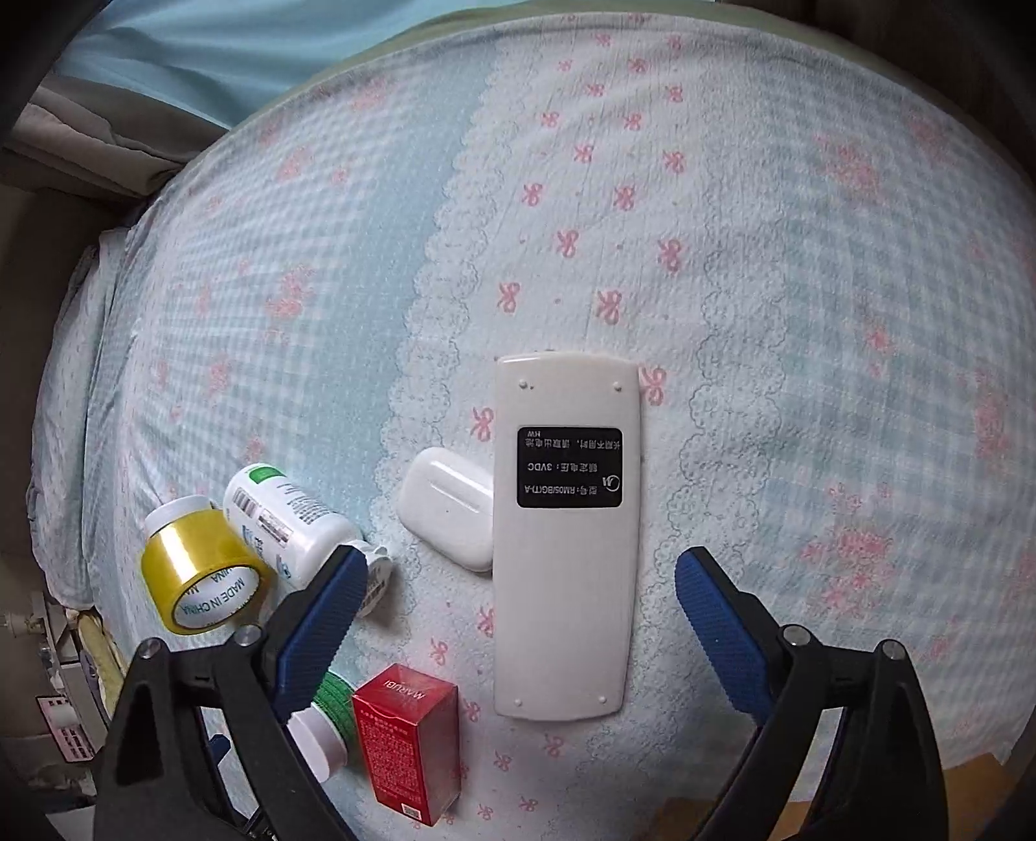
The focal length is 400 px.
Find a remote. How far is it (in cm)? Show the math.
Position in the image: (564, 537)
Edge pixels: (493, 536), (639, 537)
Size in pixels = √((639 - 493)² + (537 - 536)²) = 146 px
Actual size ≈ 5.9 cm
Depth = focal length × actual size / size in pixels = 400 × 5.9 / 146 = 16.2 cm
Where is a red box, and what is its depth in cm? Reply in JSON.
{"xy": [408, 741], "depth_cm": 14.7}
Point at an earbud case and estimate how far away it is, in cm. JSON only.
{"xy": [447, 508], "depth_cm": 16.9}
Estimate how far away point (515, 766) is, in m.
0.167
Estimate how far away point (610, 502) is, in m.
0.150
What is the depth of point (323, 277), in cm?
22.2
